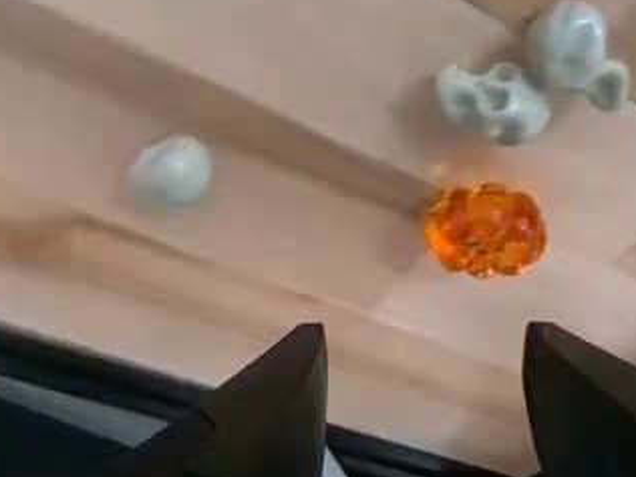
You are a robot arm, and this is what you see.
To grasp the orange pumpkin trinket, the gripper must open about 0.9 inches.
The z-distance from the camera to the orange pumpkin trinket is 4.8 inches.
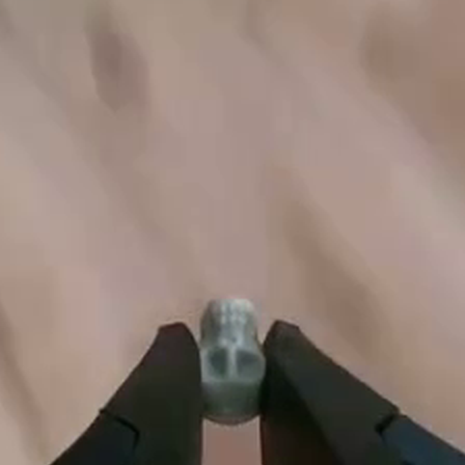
The z-distance from the camera to the tiny pale grey Halloween trinket is 3.8 inches.
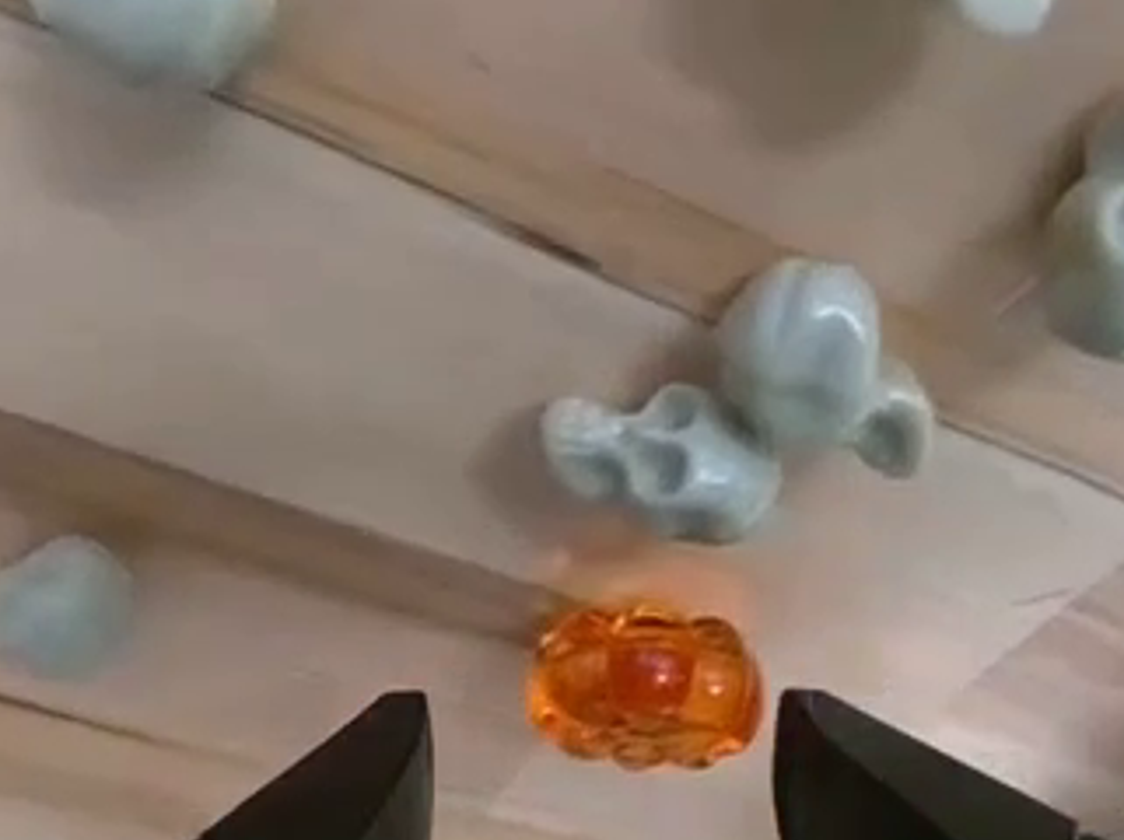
The z-distance from the camera to the tiny translucent orange pumpkin trinket is 4.3 inches.
